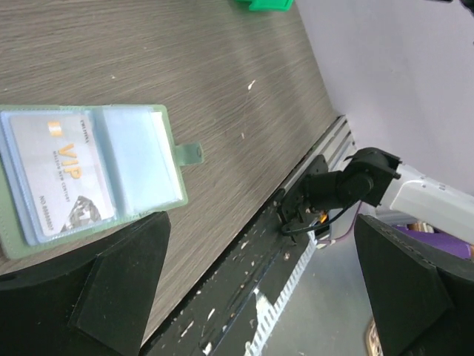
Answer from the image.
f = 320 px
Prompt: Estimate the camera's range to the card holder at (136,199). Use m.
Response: 0.280

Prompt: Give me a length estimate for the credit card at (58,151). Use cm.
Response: 8.7

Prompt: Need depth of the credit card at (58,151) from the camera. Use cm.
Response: 23.6

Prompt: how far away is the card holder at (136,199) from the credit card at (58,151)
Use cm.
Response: 7.2

